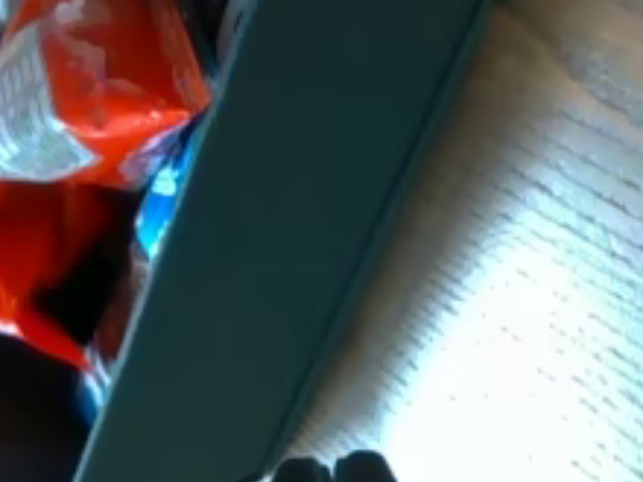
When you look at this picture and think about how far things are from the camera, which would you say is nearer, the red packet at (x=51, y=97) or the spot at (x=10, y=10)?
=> The red packet at (x=51, y=97) is nearer.
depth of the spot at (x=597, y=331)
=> Around 22.4 cm.
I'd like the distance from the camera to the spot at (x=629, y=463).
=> Maybe 22.4 cm.
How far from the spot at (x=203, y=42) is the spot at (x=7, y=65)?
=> Estimated: 4.7 cm.
